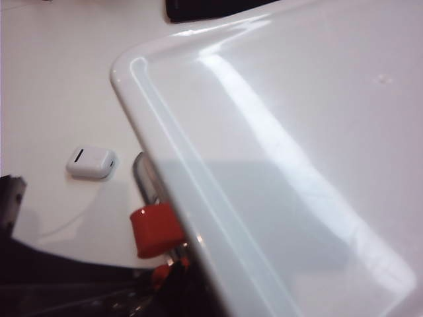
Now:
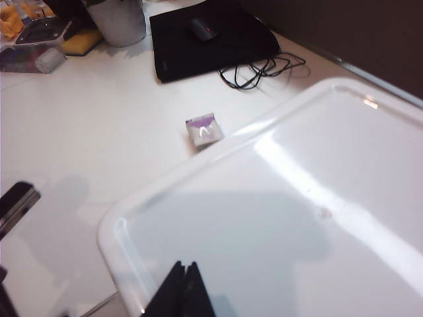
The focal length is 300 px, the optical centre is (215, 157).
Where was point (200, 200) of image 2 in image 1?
[240, 55]
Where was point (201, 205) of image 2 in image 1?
[242, 59]
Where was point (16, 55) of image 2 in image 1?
out of view
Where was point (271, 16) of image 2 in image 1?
out of view
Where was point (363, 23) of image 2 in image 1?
out of view
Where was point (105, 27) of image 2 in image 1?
out of view
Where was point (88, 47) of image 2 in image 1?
out of view
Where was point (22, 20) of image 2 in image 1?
out of view
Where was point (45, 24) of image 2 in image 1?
out of view
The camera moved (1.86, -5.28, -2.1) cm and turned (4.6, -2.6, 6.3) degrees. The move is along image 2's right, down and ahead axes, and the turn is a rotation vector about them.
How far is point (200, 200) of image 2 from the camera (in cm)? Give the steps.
Match in image 1: (240, 55)
Lens distortion: small
With the camera's turn undone = (240, 55) rotated by (-4.6, 2.6, -6.3) degrees = (243, 78)
Parallax in y = 78 − 200 = -122 px
Pixels from centre = 78 − 157 = -79 px
Depth = (focal length × move down − pixels from centre × move ahead) ÷ parallax = (300 × (-5.28) − (-79) × (-2.1)) ÷ (-122) = (-1584 − 165.9) ÷ (-122) = -1749.9 ÷ (-122) = 14.3 cm
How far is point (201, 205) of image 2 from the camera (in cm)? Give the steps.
Match in image 1: (242, 59)
Lens distortion: small
With the camera's turn undone = (242, 59) rotated by (-4.6, 2.6, -6.3) degrees = (246, 82)
Parallax in y = 82 − 205 = -123 px
Pixels from centre = 82 − 157 = -75 px
Depth = (focal length × move down − pixels from centre × move ahead) ÷ parallax = (300 × (-5.28) − (-75) × (-2.1)) ÷ (-123) = (-1584 − 157.5) ÷ (-123) = -1741.5 ÷ (-123) = 14.2 cm
